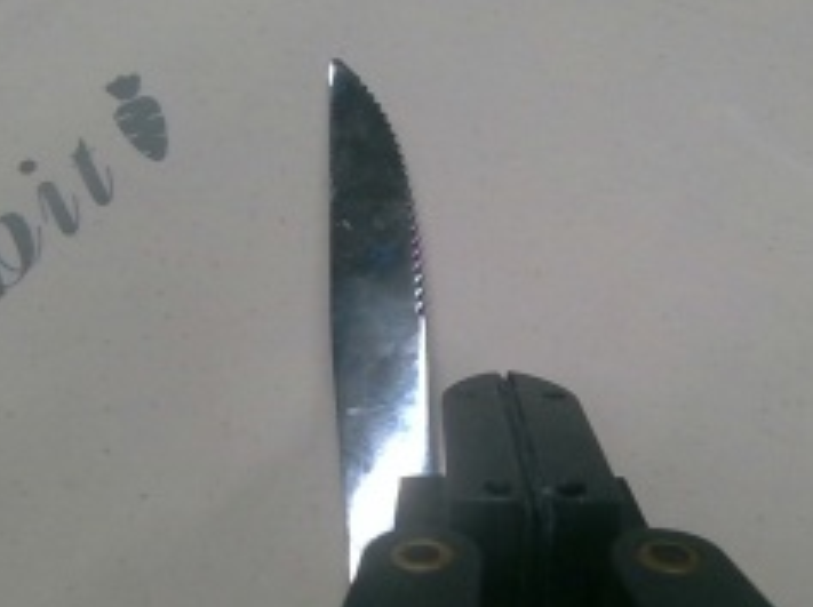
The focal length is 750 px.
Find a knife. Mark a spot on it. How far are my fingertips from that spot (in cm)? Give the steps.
Where the fingertips would meet: at (490, 444), depth ≈ 11.4 cm
Knife: at (379, 282), depth ≈ 12.6 cm
Forward = object depth - fingertip depth = 12.6 - 11.4 = 1.2 cm
Right of the fingertips ≈ -1.8 cm
Down from the fingertips ≈ -2.6 cm
Distance = √(forward² + right² + down²) = √(1.2² + (-1.8)² + (-2.6)²) = 3.4 cm
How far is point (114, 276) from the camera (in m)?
0.12
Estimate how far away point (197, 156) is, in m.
0.13
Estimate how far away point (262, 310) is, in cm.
12.4
